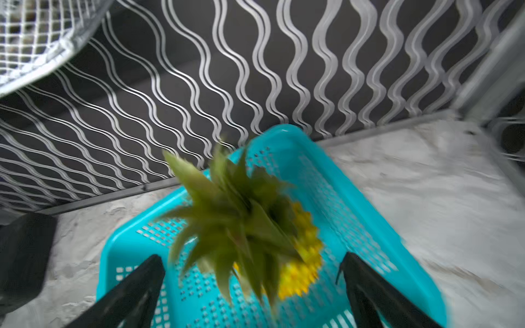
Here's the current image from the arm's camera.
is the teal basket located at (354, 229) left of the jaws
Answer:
No
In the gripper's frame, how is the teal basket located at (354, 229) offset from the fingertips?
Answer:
11.9 cm right, then 8.1 cm down, then 10.3 cm forward
